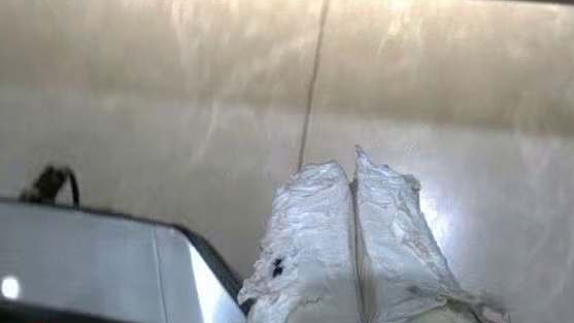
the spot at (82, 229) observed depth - 0.598 m.
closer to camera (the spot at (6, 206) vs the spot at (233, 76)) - The spot at (6, 206).
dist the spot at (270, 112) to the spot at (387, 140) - 0.152 m.
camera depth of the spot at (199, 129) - 0.857 m.
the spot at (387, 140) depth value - 0.810 m.
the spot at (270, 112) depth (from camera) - 0.844 m.
